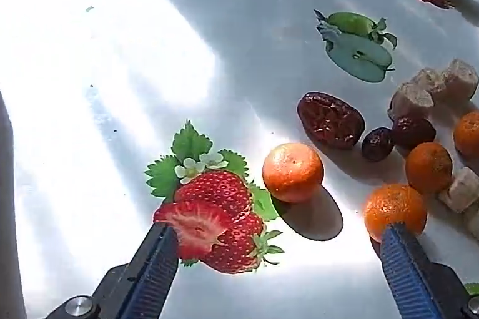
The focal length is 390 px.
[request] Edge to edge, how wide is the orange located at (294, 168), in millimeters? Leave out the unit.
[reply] 32
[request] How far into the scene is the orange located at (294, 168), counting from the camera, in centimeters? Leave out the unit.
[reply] 19.8
